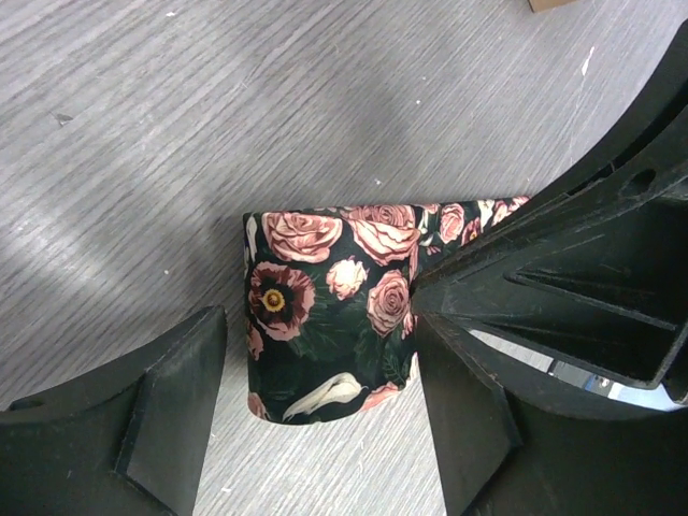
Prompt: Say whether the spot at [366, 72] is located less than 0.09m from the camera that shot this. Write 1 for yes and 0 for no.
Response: 0

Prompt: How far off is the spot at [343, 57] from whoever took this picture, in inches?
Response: Around 7.2in

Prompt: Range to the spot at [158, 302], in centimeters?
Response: Around 14.5cm

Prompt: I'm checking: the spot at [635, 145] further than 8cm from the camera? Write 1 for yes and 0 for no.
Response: 1

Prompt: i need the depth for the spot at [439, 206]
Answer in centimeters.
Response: Around 22.3cm

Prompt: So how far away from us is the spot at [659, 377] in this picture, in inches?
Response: Around 5.5in

